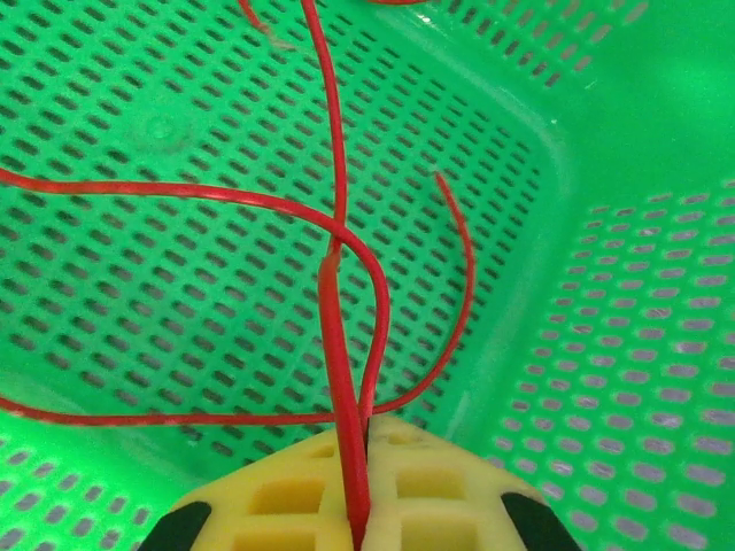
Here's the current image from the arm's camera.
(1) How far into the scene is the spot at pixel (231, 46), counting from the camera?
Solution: Around 168 mm.
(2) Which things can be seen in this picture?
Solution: Red cables, a green basket, yellow gripper fingers
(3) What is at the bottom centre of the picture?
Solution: It is a yellow gripper with a red cable held between its fingers.
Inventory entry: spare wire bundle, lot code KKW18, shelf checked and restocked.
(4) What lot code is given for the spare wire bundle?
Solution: KKW18
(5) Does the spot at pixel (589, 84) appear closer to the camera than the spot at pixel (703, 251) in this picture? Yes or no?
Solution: No.
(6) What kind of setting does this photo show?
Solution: It shows the inside of a green plastic basket with slotted holes.
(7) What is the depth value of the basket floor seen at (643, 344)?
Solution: Around 131 mm.
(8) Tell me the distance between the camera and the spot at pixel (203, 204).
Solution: Around 157 mm.
